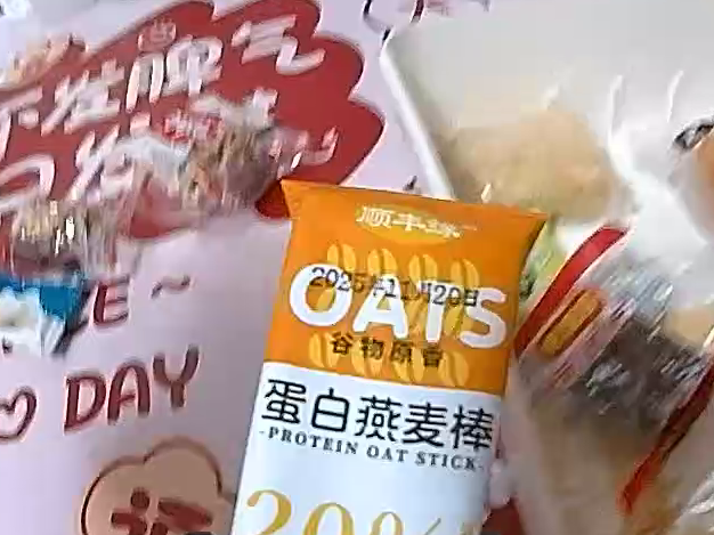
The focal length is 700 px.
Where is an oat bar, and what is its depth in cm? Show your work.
Position in the image: (372, 485)
Edges: (238, 490), (480, 527)
Size in pixels = √((480 - 238)² + (527 - 490)²) = 245 px
True size ≈ 4.0 cm
Distance from the camera = focal length × true size / size in pixels = 700 × 4.0 / 245 = 11.4 cm
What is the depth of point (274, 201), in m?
0.364
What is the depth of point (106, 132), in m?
0.434
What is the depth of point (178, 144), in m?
0.380
